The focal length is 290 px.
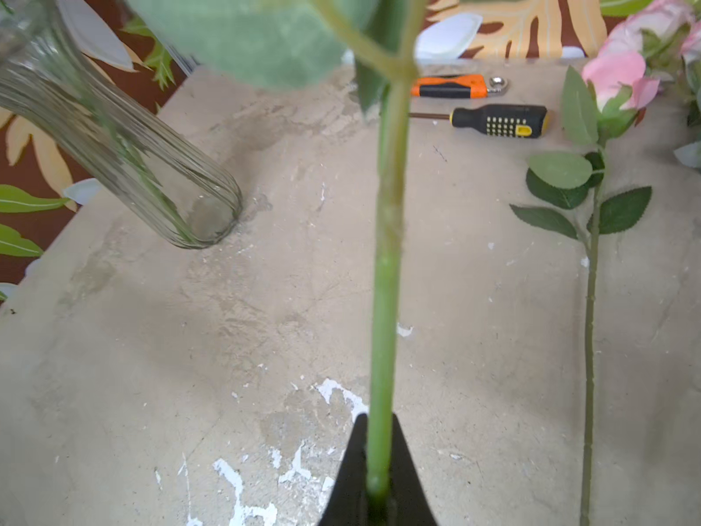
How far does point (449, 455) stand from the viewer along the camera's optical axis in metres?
0.204

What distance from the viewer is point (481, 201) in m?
0.277

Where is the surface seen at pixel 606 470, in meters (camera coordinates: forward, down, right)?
(0.171, 0.120, 0.160)

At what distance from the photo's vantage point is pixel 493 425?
0.660ft

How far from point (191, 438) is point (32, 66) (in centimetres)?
29.0

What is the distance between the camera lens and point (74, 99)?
9.66 inches

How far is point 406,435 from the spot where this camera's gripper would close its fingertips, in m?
0.146

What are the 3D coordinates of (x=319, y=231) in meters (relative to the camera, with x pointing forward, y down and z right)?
(0.329, -0.032, -0.032)

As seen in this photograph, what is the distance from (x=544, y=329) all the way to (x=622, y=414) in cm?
6.4

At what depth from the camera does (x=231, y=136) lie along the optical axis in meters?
0.467

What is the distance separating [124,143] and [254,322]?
19.0cm

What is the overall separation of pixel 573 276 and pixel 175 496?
1.218 feet

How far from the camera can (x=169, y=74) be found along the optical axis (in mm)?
639

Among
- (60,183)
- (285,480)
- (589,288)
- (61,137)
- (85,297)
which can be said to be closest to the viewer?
(589,288)

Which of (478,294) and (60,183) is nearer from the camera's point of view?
(478,294)

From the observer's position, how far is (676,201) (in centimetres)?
21.7

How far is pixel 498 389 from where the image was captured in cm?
20.9

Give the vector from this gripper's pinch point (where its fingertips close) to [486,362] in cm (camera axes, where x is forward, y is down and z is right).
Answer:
(12.4, 2.1, 9.7)

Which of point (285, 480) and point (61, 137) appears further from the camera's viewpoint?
point (61, 137)

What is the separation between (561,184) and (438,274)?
0.121 meters

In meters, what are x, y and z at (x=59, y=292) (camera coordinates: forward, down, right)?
(0.440, 0.038, -0.398)

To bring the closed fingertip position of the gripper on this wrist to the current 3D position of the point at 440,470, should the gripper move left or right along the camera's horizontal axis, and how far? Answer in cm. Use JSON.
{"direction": "right", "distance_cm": 5.5}

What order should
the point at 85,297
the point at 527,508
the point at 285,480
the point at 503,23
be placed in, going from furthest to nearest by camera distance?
the point at 85,297, the point at 503,23, the point at 285,480, the point at 527,508

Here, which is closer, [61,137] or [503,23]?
[61,137]

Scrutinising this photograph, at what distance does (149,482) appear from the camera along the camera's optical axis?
0.908 feet

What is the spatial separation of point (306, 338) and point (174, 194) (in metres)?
0.202

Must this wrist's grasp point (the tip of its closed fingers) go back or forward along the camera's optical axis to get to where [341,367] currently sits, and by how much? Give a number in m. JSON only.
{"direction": "forward", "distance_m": 0.163}
